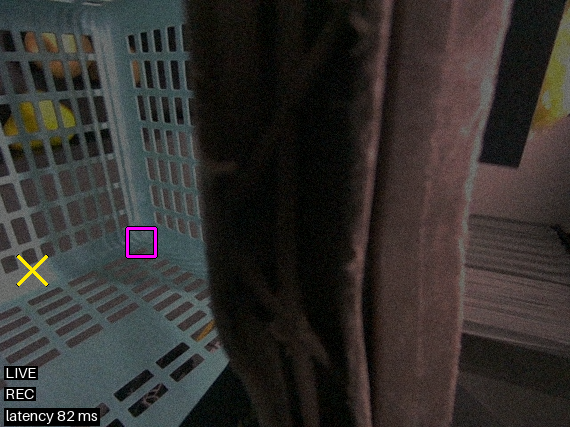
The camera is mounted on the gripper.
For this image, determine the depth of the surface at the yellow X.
It's about 11.8 inches away.
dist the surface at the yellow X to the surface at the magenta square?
3.7 inches or so.
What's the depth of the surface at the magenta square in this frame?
Close to 14.2 inches.
